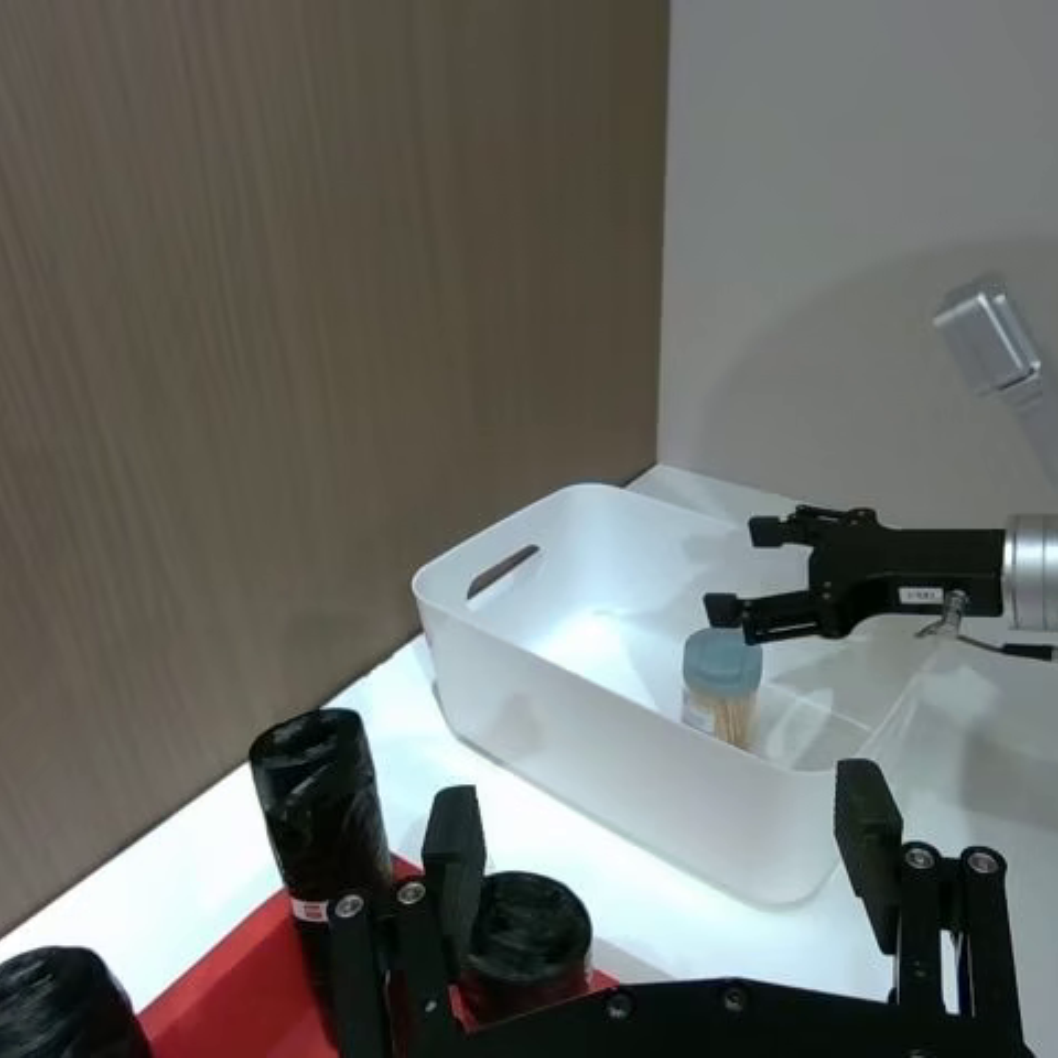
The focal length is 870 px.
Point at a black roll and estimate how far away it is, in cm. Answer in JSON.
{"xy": [314, 765], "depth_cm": 34.6}
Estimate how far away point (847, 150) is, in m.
0.741
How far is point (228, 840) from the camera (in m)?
0.520
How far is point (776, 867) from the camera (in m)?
0.445
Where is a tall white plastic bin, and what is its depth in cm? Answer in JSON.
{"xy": [686, 799], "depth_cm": 45.9}
